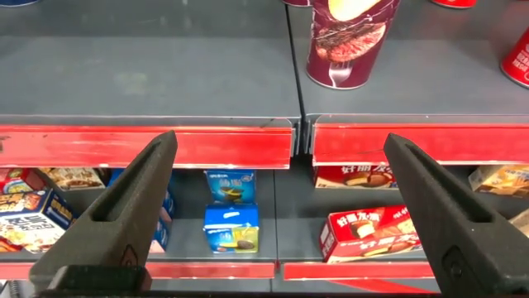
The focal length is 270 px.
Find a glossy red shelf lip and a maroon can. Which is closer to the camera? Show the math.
Glossy red shelf lip: pixel (226, 147), depth ≈ 24.4 cm
Maroon can: pixel (351, 21), depth ≈ 21.2 cm
Comparison: 21.2 < 24.4
Answer: maroon can
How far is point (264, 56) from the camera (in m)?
0.298
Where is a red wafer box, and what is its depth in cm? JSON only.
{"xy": [364, 233], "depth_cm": 48.1}
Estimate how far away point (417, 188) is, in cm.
9.8
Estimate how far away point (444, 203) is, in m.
0.083
